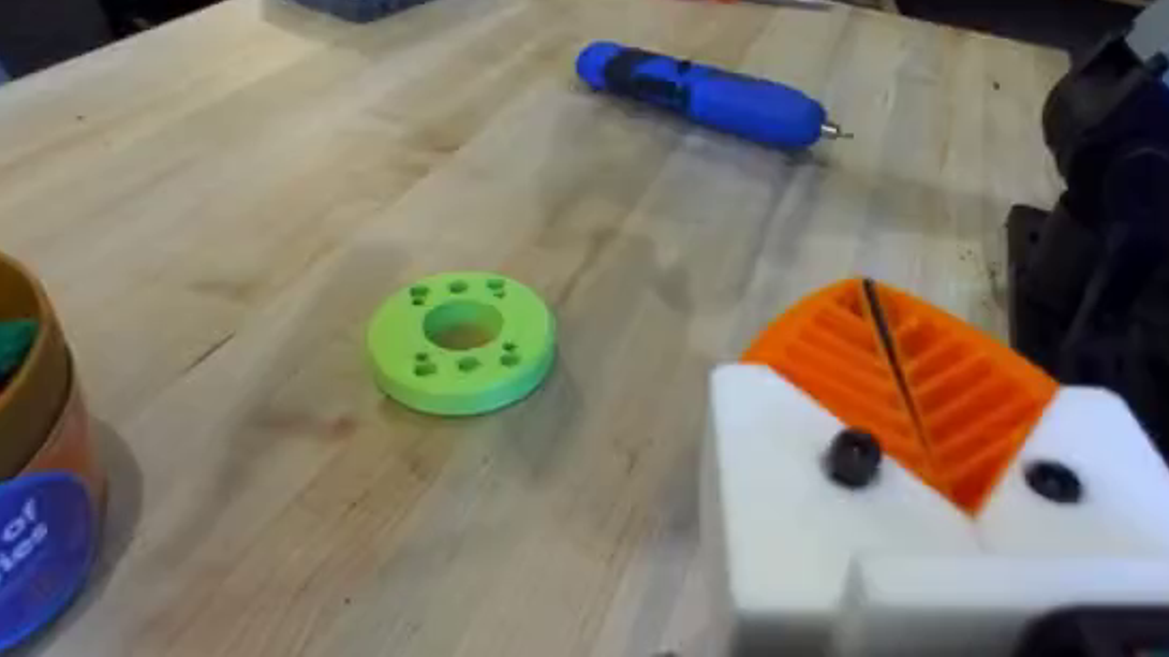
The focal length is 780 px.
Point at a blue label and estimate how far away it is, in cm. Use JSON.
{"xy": [46, 516], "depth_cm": 24.5}
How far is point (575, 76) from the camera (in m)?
0.671
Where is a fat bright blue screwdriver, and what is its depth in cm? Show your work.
Position in the image: (741, 106)
Opposite edges: (581, 53), (839, 135)
Apparent size = √((839 − 581)² + (135 − 53)²) = 271 px
Actual size ≈ 21.7 cm
Depth = focal length × actual size / apparent size = 780 × 21.7 / 271 = 62.5 cm
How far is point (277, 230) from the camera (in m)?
0.457
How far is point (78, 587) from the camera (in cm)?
27.3
